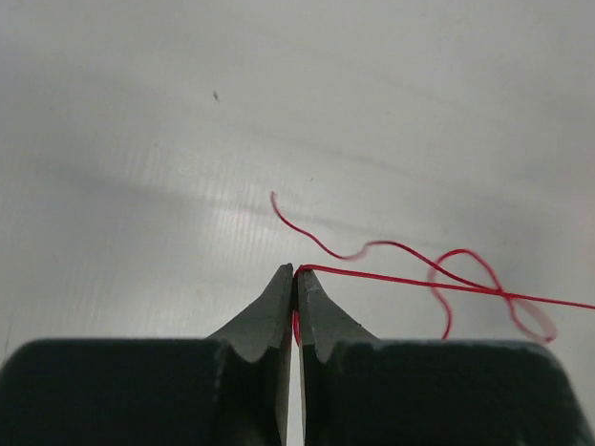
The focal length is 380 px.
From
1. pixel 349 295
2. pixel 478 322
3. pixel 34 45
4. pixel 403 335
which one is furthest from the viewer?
pixel 478 322

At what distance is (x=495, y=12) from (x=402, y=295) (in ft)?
0.806

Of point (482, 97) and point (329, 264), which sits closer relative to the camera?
point (329, 264)

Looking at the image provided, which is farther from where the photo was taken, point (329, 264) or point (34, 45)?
point (329, 264)

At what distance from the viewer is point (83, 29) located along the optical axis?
215 mm

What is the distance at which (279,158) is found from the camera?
0.865 ft

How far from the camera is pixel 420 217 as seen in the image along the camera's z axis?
0.311 meters

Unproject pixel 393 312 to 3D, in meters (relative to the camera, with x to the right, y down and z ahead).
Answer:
(0.081, 0.076, 0.316)

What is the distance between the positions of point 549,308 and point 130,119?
1.389 feet

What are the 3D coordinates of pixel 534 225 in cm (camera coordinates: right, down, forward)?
(22.9, 0.3, 35.7)

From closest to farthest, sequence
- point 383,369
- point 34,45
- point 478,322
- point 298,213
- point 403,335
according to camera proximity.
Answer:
point 383,369 < point 34,45 < point 298,213 < point 403,335 < point 478,322

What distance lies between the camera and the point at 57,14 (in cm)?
21.0

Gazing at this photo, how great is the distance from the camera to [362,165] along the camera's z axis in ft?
0.939

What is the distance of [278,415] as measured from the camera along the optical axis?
62 millimetres

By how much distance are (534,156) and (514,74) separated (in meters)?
0.077

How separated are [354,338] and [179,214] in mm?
196

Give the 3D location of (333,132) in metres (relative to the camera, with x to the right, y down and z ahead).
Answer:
(0.027, -0.066, 0.274)

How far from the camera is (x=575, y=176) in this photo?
366 millimetres

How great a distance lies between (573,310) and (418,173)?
10.11 inches

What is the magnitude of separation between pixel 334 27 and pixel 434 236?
18.3cm

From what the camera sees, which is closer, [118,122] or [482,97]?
[118,122]

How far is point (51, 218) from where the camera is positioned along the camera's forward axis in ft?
0.728

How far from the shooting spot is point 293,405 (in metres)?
0.100
